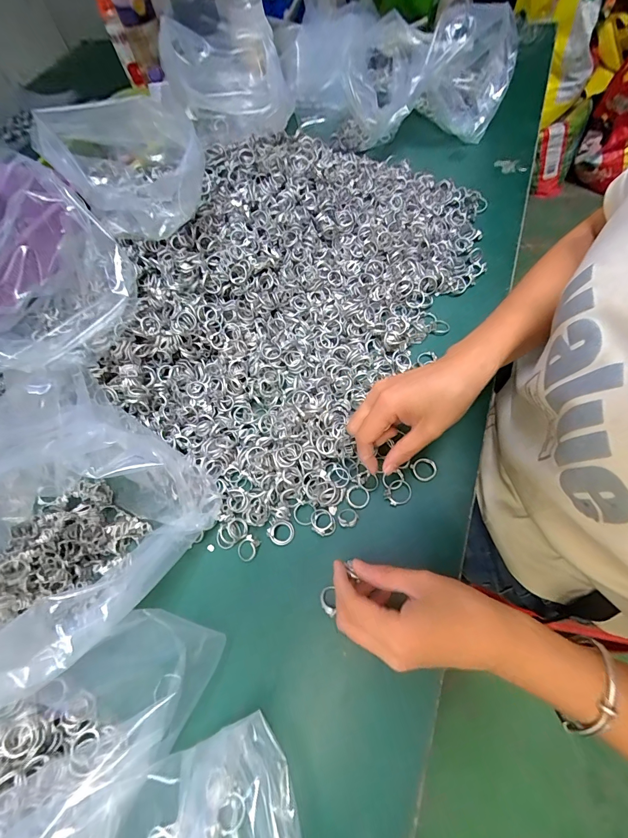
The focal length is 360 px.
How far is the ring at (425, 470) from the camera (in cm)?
34.6
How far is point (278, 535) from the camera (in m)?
0.334
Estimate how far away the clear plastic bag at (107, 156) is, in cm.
38.1
